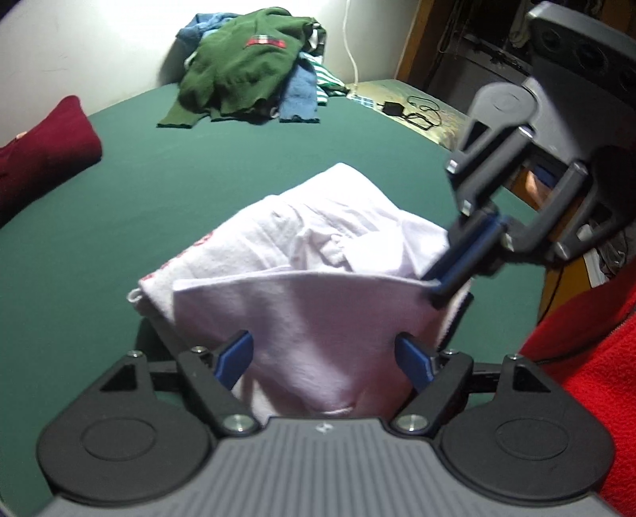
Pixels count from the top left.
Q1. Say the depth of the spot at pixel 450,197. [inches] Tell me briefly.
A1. The spot at pixel 450,197 sits 15.7 in from the camera.

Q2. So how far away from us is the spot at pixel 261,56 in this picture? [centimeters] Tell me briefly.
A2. The spot at pixel 261,56 sits 40.3 cm from the camera.

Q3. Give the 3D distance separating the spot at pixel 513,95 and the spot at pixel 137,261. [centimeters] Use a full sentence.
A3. The Euclidean distance from the spot at pixel 513,95 to the spot at pixel 137,261 measures 32.9 cm.

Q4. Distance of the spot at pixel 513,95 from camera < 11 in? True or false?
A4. true

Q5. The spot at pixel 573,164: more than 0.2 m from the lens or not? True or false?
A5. false

